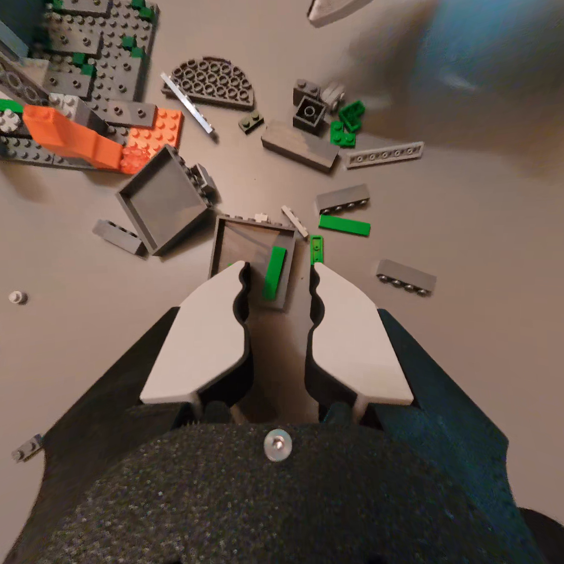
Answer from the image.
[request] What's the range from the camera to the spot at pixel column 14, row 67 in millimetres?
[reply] 121 millimetres.
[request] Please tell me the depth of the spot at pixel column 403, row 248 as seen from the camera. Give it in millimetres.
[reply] 150 millimetres.
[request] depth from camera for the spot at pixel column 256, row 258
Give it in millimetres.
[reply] 151 millimetres.
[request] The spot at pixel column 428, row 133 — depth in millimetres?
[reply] 157 millimetres.
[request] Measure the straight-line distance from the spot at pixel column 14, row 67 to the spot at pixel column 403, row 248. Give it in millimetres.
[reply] 233 millimetres.
